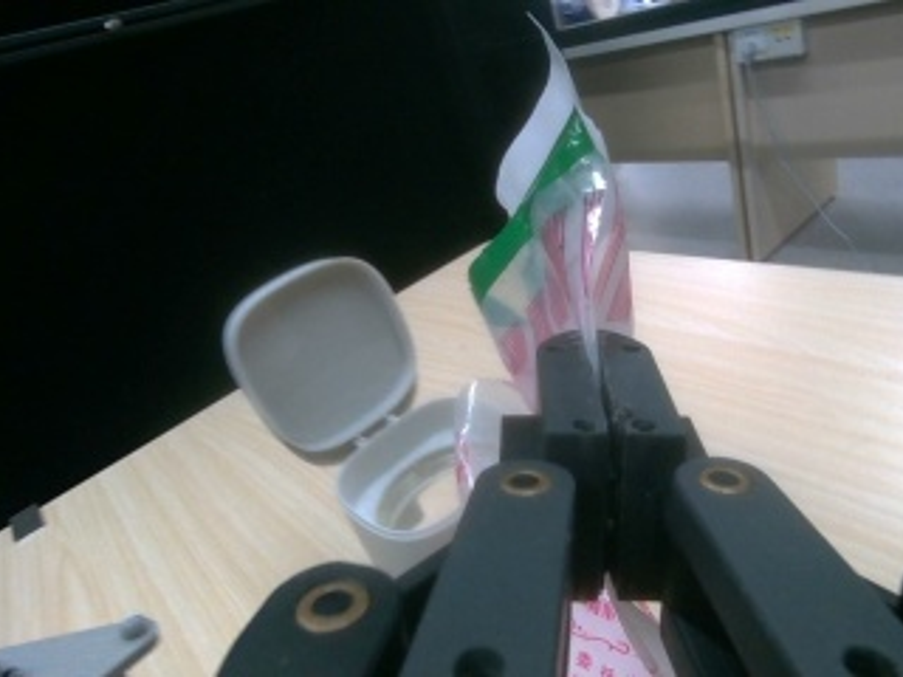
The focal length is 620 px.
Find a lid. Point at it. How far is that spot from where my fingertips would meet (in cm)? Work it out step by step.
Where the fingertips would meet: at (577, 374), depth ≈ 11.2 cm
Lid: at (317, 334), depth ≈ 26.4 cm
Forward = object depth − fingertip depth = 26.4 − 11.2 = 15.2 cm
Right of the fingertips ≈ -10.0 cm
Down from the fingertips ≈ -0.8 cm
Distance = √(forward² + right² + down²) = √(15.2² + (-10.0)² + (-0.8)²) = 18.2 cm
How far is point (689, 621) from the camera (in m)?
0.070
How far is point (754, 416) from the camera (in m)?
0.370
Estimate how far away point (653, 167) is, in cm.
264.5
